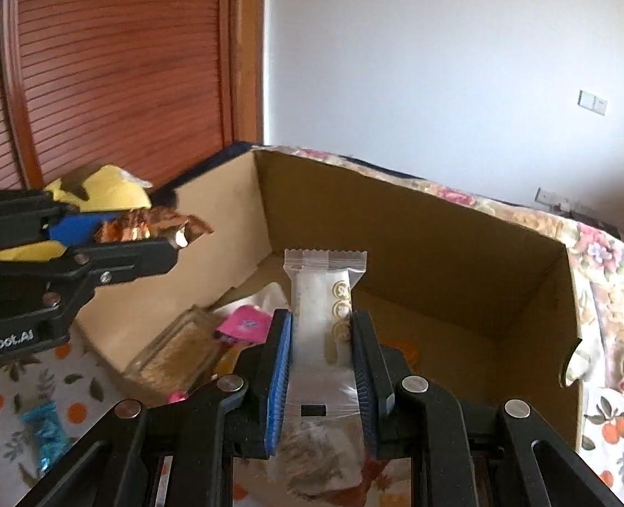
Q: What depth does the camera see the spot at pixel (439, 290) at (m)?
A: 0.294 m
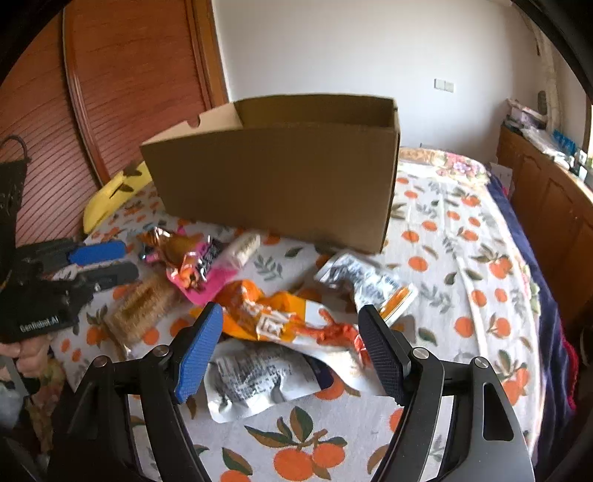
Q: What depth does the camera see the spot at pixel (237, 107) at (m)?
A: 0.383 m
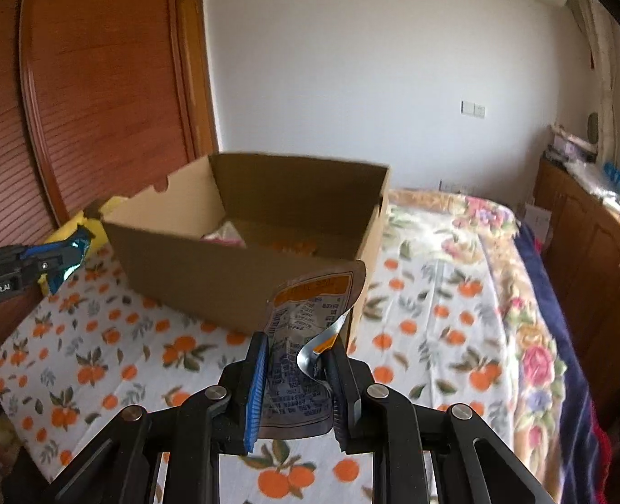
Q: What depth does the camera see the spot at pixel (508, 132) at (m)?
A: 1.431 m
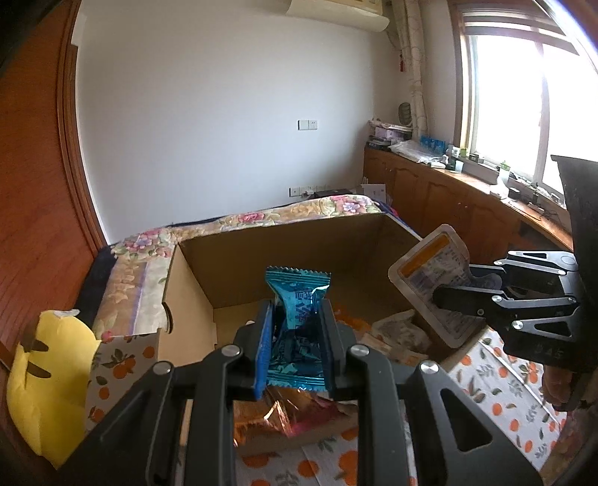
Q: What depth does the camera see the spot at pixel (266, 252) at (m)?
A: 0.305 m
